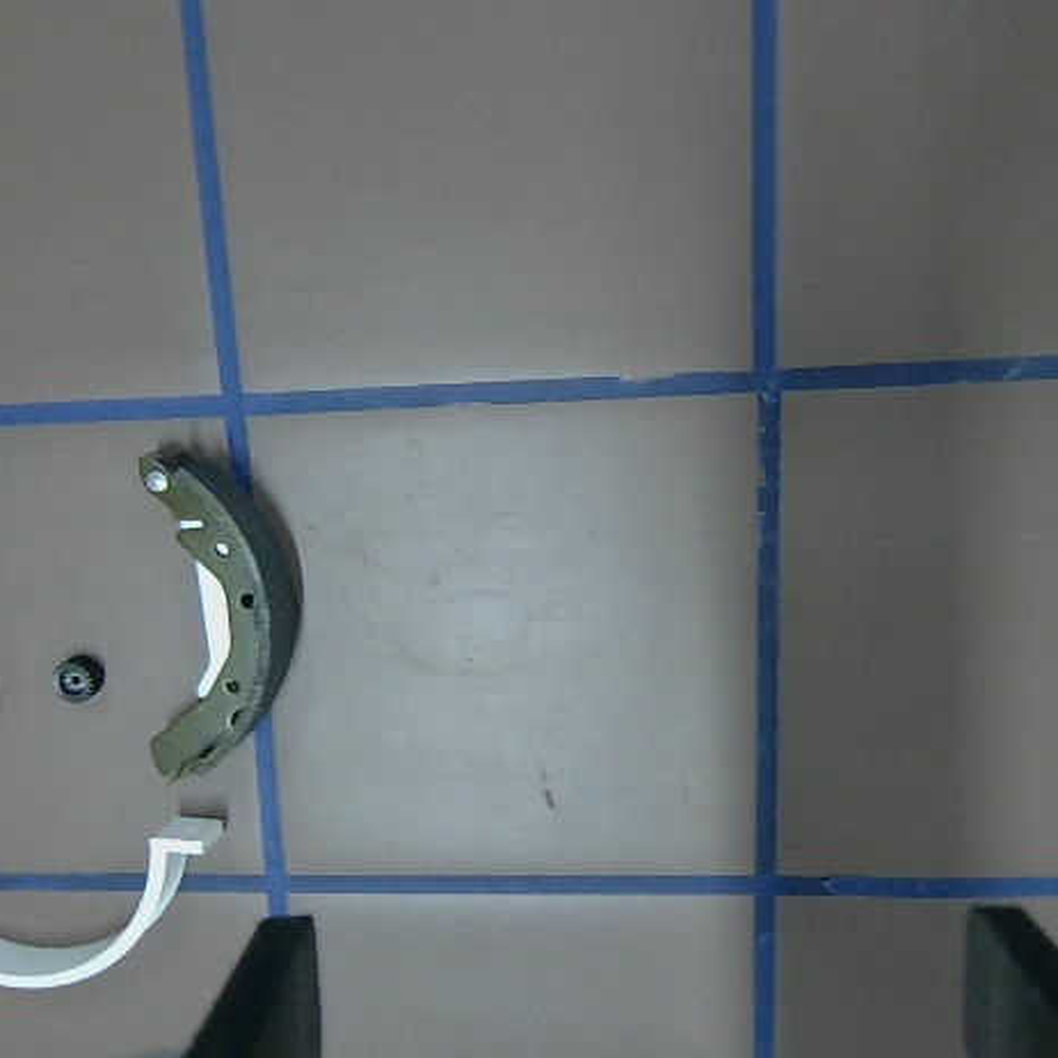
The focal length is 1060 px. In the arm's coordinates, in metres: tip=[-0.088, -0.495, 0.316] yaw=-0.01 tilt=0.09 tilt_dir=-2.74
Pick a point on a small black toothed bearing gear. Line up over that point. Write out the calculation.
Small black toothed bearing gear: at (81, 672)
Where the gripper would land: (645, 571)
Error right in the image: about -0.270 m
Error up in the image: about -0.047 m
Image right, in the arm's axes = (cos(yaw), sin(yaw)) = (cos(-0.01), sin(-0.01)) = (1.000, -0.010)
Image up, in the arm's axes = (-sin(yaw), cos(yaw)) = (0.010, 1.000)
Move = error right * image right + error up * image up = -0.270 * (1.000, -0.010) + (-0.047) * (0.010, 1.000) = (-0.270, -0.044) m
Target = tip + move = (-0.088, -0.495) + (-0.270, -0.044) = (-0.358, -0.539) m
Length of the move = sqrt((-0.270)^2 + (-0.044)^2) = 0.274 m
Already lined up (within 0.02 m)? 0.274 >= 0.02, so no
